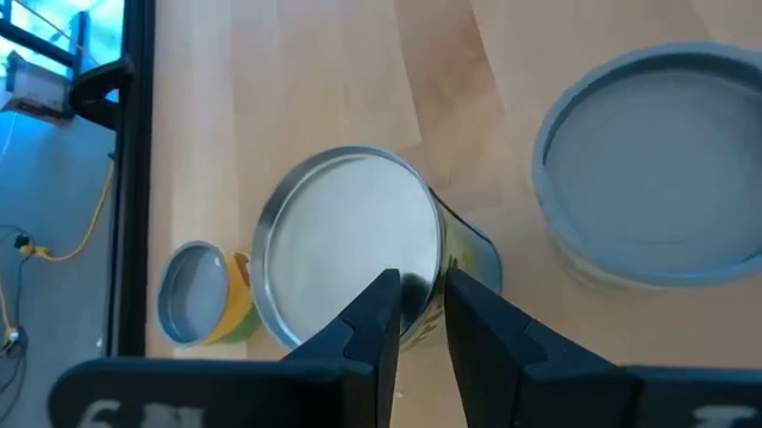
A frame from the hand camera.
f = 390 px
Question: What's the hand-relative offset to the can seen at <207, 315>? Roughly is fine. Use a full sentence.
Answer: The hand-frame displacement from the fingertips to the can seen at <207, 315> is 116 mm to the left, 78 mm down and 99 mm forward.

